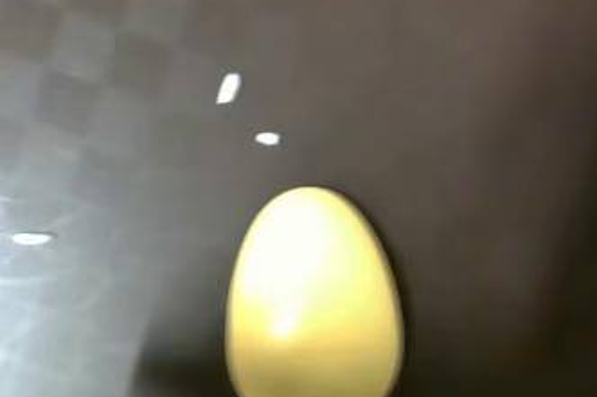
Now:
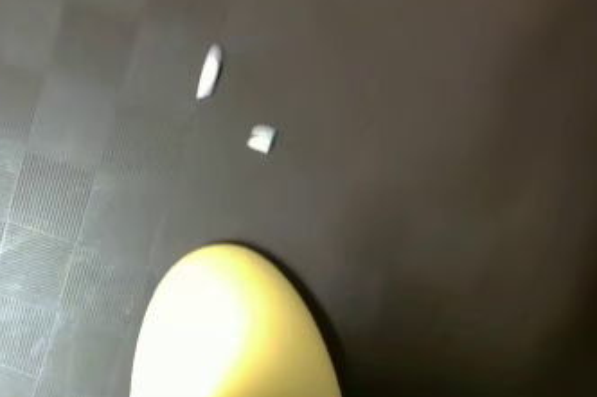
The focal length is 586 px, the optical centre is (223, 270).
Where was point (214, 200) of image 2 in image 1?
[229, 183]
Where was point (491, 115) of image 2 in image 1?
[436, 121]
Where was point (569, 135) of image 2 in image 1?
[492, 136]
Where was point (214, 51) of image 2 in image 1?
[230, 71]
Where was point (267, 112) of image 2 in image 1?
[269, 117]
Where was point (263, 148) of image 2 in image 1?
[267, 144]
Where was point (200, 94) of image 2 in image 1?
[220, 100]
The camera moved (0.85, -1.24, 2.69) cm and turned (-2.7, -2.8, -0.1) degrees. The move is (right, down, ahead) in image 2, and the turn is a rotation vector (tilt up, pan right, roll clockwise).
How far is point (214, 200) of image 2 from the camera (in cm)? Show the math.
Same point in image 1: (229, 183)
Lens distortion: small
Corrected for the turn = (229, 183) rotated by (2.7, 2.8, 0.1) degrees = (258, 154)
Disparity in y = 154 - 200 = -46 px
Pixels from centre = 154 - 270 = -116 px
Depth = (focal length * move down - pixels from centre * move ahead) / disparity = (586 * (-1.24) - (-116) * 2.69) / (-46) = (-726.64 - (-312.04)) / (-46) = -414.6 / (-46) = 9.0 cm
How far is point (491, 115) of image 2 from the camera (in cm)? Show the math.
Same point in image 1: (436, 121)
Lens distortion: small
Corrected for the turn = (436, 121) rotated by (2.7, 2.8, 0.1) degrees = (472, 88)
Disparity in y = 88 - 115 = -27 px
Pixels from centre = 88 - 270 = -182 px
Depth = (focal length * move down - pixels from centre * move ahead) / disparity = (586 * (-1.24) - (-182) * 2.69) / (-27) = (-726.64 - (-489.58)) / (-27) = -237.06 / (-27) = 8.8 cm
